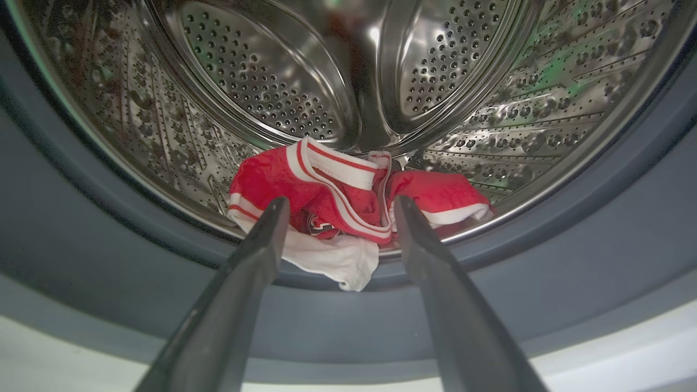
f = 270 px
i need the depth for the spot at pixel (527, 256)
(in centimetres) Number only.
17.9

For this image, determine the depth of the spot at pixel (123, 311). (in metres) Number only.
0.120

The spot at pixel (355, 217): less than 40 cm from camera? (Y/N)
Y

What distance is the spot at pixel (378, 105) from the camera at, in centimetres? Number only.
45.9

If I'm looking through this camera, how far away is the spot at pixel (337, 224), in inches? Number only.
8.6

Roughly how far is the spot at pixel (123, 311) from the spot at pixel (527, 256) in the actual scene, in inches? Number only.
9.2

